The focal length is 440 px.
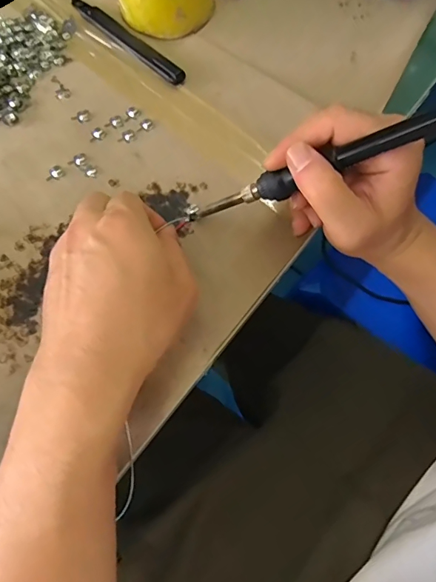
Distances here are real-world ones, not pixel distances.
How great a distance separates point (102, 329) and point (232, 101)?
237 millimetres

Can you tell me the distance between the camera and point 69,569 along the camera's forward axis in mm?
212

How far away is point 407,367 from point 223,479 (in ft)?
0.78

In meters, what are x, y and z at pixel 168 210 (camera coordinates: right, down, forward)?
(-0.038, -0.061, 0.338)

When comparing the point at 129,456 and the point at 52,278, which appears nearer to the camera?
the point at 52,278

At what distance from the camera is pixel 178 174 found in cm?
34.8

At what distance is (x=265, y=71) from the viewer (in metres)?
0.39

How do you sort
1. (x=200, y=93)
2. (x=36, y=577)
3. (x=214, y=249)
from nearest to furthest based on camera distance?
(x=36, y=577) → (x=214, y=249) → (x=200, y=93)

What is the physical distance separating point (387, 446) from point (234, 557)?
0.569 feet

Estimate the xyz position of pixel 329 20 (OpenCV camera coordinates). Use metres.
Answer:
(0.102, -0.250, 0.406)

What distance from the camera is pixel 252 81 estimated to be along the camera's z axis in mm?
376

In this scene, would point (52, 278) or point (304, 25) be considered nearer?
point (52, 278)

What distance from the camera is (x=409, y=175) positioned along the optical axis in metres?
0.26

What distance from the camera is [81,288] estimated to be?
0.24m

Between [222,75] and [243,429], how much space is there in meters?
0.34

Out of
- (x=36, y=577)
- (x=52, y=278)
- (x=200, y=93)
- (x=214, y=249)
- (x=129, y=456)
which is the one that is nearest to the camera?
(x=36, y=577)

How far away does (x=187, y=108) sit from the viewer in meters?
0.37

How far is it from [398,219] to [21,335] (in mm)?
261

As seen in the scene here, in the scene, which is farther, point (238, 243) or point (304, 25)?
point (304, 25)

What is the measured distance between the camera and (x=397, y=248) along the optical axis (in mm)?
299

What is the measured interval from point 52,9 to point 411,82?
328mm

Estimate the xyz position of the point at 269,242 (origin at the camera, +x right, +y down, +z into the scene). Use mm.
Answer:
(39, -37, 336)

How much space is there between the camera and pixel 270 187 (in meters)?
0.28
